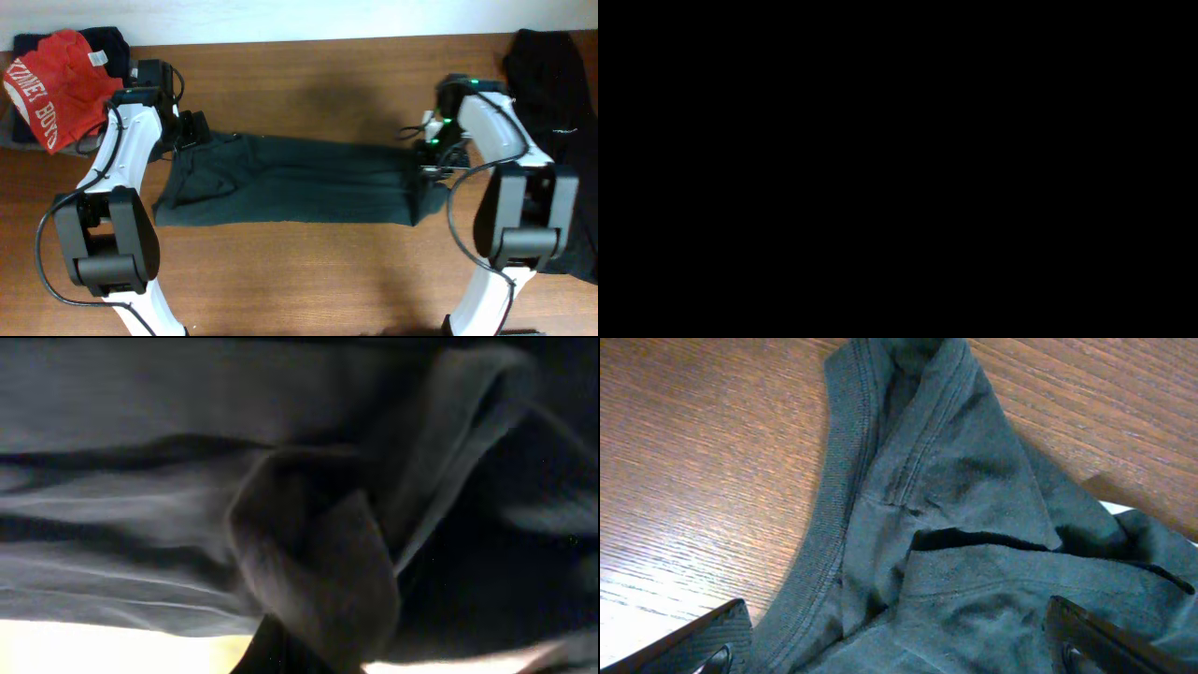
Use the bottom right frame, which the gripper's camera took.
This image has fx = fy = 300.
What distance along the pointing axis separates the jaws from the ribbed collar at (x=838, y=477), in millimeters? Number only. -> 73
Need to know: does aligning with the ribbed collar at (x=838, y=477) require a leftward move of the jaws? True or false? -> True.
Gripper vs the ribbed collar at (x=838, y=477) in the camera picture: move up or move down to point straight at it? -> up
